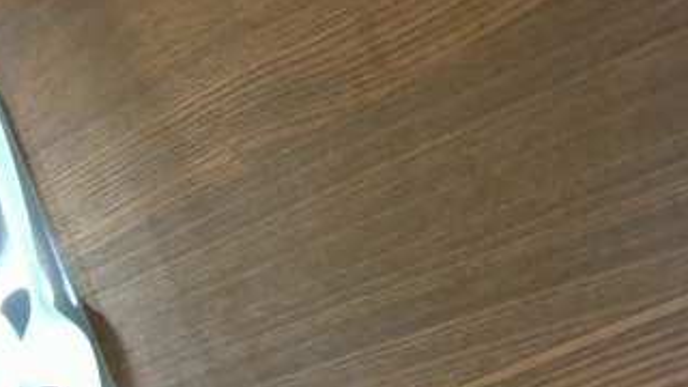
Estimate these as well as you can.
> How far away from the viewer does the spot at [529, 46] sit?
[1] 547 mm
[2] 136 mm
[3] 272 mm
3
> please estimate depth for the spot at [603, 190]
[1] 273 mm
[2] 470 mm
1
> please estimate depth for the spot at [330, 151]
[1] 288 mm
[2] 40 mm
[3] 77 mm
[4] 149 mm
1
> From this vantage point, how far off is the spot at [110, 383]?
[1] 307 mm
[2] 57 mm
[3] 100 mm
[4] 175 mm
1
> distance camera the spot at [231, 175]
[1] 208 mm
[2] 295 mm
2
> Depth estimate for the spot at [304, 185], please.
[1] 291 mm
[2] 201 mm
1
